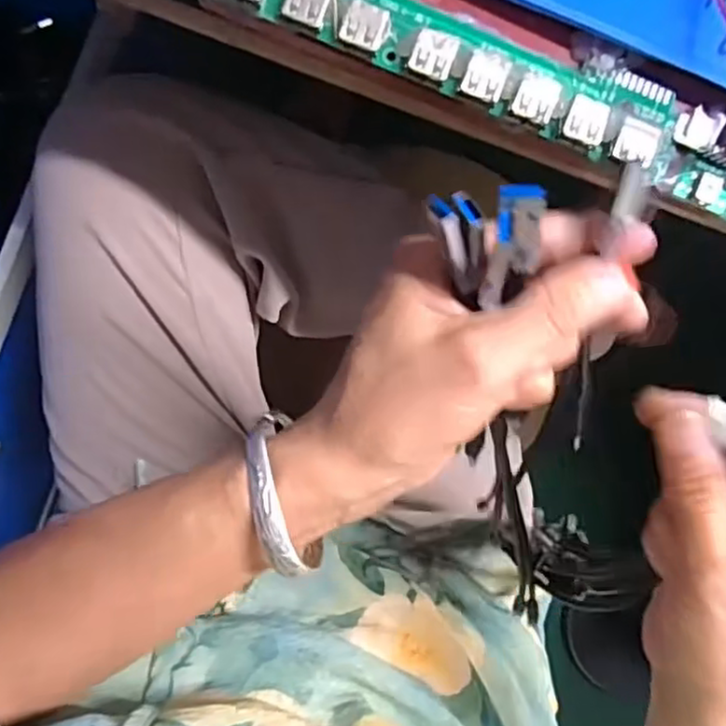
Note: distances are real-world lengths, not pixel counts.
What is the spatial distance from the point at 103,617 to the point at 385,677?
0.13 meters

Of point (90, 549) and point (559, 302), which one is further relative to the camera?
point (90, 549)

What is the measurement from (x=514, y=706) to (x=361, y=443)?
24.9 centimetres

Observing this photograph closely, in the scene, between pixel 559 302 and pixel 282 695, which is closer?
pixel 559 302

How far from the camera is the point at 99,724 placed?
23.4 centimetres

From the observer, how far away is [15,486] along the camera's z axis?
1.793 ft

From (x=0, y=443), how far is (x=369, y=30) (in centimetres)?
44.5

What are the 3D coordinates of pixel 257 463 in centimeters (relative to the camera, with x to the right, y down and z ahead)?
(-3.4, 3.3, 22.2)

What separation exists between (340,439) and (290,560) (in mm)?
45

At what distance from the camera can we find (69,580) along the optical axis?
0.23 m

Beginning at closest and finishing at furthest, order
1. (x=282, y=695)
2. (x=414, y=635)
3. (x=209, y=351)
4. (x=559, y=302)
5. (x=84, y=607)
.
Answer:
(x=559, y=302)
(x=84, y=607)
(x=282, y=695)
(x=414, y=635)
(x=209, y=351)

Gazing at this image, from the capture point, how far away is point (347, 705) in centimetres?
29.9

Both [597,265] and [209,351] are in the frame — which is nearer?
[597,265]

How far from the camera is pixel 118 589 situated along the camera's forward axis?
0.750 feet

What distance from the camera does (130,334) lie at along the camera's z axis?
14.96 inches

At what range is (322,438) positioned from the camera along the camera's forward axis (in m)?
0.22

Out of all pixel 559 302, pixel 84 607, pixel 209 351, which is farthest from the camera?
pixel 209 351

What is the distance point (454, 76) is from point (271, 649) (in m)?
0.24

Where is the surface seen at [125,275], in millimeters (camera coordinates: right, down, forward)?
(-126, -45, 369)

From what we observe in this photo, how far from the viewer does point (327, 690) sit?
1.008 ft

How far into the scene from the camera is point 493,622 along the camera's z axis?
1.374 ft

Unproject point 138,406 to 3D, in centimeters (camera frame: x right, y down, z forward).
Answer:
(-12.9, 2.6, 39.4)

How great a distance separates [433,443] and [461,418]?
0.01 m
